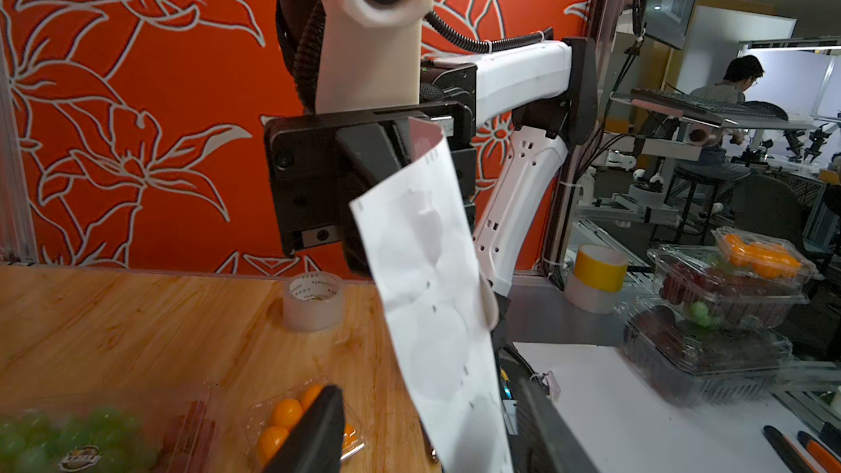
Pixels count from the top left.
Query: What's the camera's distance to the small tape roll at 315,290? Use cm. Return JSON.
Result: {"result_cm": 60.5}
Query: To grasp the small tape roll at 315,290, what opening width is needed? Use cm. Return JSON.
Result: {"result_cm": 9.0}
